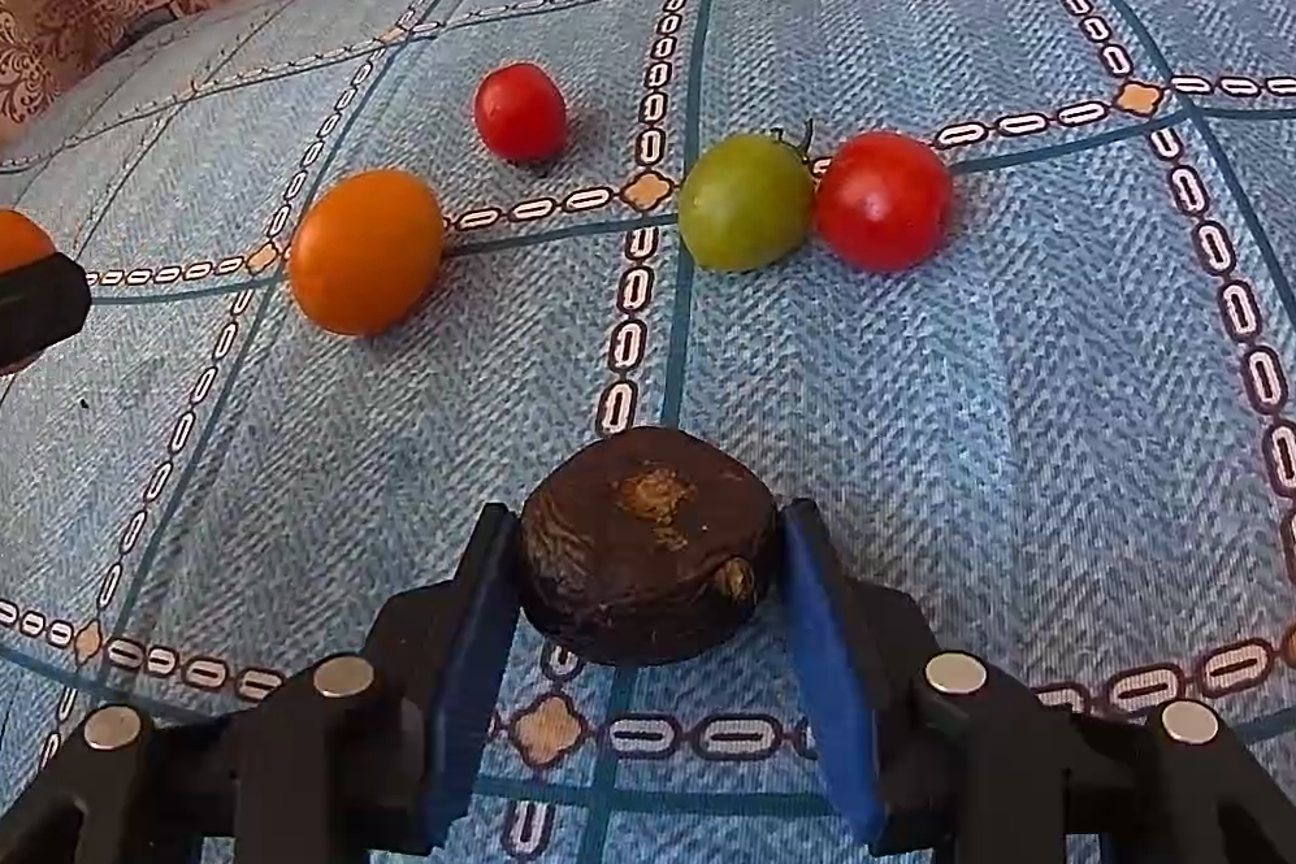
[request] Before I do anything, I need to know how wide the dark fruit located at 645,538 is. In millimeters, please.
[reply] 36
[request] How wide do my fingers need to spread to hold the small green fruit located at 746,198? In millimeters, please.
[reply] 27
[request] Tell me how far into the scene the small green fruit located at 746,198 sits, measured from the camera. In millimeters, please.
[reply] 159
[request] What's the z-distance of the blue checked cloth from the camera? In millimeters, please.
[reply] 109
